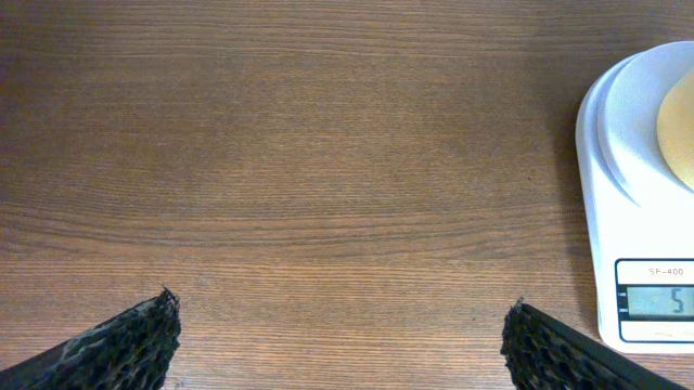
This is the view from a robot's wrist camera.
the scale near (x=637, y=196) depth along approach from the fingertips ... 14 cm
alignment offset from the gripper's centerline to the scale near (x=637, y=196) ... right 20 cm and down 3 cm
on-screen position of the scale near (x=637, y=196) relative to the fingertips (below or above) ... above
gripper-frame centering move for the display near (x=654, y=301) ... right 21 cm and down 10 cm
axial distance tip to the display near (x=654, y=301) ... 11 cm
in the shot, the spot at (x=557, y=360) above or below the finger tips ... below
